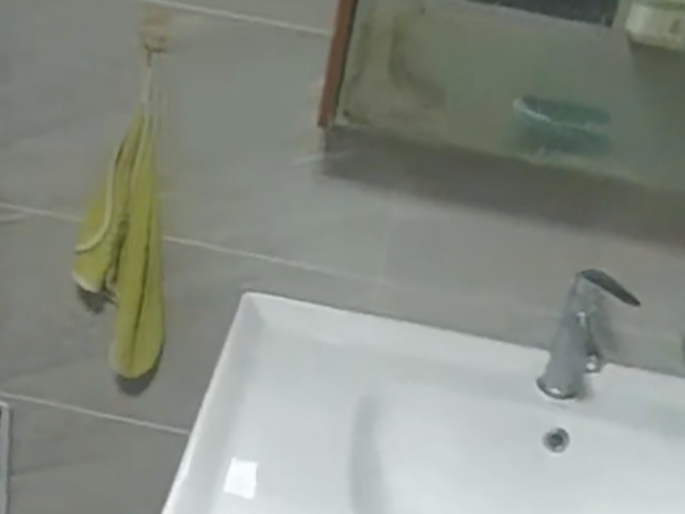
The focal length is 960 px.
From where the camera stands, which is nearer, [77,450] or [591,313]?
[591,313]

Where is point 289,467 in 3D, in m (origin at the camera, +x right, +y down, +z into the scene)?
(-0.064, 0.254, 1.159)

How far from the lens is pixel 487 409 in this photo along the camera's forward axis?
47.16 inches

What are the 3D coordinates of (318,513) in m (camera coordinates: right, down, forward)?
(-0.030, 0.307, 1.153)

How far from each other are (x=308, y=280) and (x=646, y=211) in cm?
41.9

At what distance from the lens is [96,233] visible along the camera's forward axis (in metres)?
1.226

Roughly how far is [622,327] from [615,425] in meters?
0.122

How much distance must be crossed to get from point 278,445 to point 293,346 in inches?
4.88

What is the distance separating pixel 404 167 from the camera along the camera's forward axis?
1159 millimetres

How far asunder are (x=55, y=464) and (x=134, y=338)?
0.849ft

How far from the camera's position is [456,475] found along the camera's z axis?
3.899ft

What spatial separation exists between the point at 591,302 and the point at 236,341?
0.445 meters

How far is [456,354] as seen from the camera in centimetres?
123.4

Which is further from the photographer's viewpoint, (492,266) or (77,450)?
(77,450)

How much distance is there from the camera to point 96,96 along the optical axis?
112.8 cm

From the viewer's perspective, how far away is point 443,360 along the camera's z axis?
122.1 centimetres

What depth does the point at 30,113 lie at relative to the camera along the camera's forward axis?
1.189m

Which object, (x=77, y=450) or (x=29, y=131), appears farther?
(x=77, y=450)

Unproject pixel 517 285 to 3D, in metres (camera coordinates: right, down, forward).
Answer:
(0.221, 0.036, 1.238)

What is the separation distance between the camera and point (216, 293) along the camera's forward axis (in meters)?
1.253

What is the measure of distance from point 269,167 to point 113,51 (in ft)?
0.807
